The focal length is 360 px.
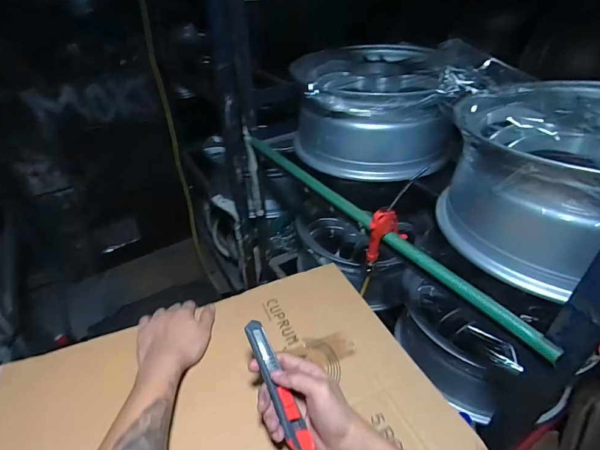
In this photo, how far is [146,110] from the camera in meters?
2.22

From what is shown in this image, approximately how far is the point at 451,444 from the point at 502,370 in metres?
0.44

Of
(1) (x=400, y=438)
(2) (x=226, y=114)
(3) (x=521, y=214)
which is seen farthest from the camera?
(2) (x=226, y=114)

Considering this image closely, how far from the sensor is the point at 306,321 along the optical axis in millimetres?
576

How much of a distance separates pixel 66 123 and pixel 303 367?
6.889 feet

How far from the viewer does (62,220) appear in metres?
2.12

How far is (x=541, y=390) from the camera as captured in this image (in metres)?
0.56

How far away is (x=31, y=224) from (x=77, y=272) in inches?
16.17

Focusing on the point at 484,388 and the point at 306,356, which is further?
the point at 484,388

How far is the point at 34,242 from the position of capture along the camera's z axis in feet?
6.69

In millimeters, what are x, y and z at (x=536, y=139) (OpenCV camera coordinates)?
(364, -131, 556)

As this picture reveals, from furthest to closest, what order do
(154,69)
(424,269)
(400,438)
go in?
(154,69)
(424,269)
(400,438)

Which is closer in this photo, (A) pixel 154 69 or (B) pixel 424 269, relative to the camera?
(B) pixel 424 269

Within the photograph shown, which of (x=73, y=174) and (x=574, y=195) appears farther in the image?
(x=73, y=174)

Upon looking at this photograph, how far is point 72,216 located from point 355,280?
1.89 metres

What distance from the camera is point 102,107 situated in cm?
203.4

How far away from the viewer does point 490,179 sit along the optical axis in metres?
0.57

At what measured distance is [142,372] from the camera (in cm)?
45.8

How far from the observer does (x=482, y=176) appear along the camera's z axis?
607 millimetres

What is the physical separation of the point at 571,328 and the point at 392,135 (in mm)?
602

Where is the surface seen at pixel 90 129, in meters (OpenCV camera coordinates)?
(-1.210, -0.549, 2.045)

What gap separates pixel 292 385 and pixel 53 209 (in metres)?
2.21

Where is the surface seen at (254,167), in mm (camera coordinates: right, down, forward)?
(-149, -186, 1155)
